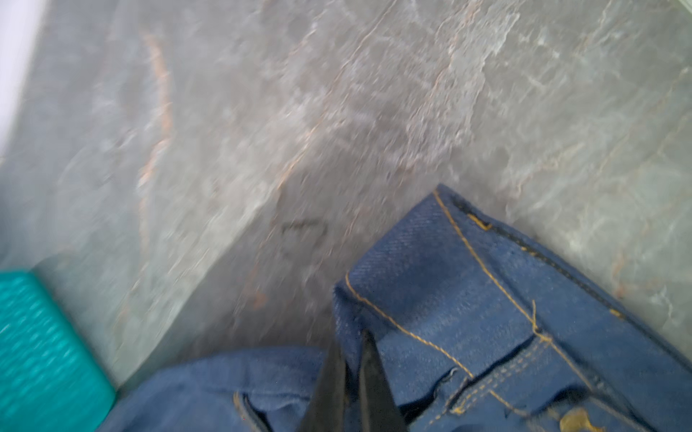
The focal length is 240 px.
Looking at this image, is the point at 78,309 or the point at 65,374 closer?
the point at 65,374

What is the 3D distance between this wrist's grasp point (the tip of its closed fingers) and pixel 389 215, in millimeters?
97

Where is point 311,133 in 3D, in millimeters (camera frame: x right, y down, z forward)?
(-26, -52, 176)

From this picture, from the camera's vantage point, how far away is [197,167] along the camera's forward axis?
0.679 ft

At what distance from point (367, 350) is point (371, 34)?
16.5 centimetres

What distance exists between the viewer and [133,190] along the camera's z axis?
232 millimetres

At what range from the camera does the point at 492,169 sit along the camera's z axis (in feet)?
0.496

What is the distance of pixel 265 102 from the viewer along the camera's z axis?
180 mm

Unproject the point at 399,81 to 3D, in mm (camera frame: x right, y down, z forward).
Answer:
(33, -76, 154)

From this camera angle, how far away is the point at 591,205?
14.2cm

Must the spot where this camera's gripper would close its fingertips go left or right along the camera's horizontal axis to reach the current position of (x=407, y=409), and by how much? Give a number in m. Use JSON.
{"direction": "right", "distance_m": 0.042}

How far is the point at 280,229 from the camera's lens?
0.653 feet

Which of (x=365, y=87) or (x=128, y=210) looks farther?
(x=128, y=210)

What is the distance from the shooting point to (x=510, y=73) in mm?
139

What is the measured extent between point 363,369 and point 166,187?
23.4 centimetres

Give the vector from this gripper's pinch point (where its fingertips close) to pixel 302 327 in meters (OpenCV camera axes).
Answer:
(-0.039, 0.048, 0.121)

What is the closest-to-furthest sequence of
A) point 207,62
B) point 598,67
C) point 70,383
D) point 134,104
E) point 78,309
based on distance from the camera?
point 598,67 → point 207,62 → point 134,104 → point 70,383 → point 78,309

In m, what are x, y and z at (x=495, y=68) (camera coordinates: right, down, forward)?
(0.086, -0.076, 0.140)

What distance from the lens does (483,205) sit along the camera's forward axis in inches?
6.15

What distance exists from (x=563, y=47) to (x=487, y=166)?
0.222 feet

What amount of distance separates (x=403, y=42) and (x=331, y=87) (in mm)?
51

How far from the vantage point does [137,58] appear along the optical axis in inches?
7.91

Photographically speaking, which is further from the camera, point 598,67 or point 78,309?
point 78,309

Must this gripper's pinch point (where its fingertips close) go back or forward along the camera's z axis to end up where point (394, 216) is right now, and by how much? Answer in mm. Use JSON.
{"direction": "forward", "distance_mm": 79}

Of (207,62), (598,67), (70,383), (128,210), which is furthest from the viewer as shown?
(70,383)

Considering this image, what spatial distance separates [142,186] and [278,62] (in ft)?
0.571

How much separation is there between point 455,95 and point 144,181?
0.887ft
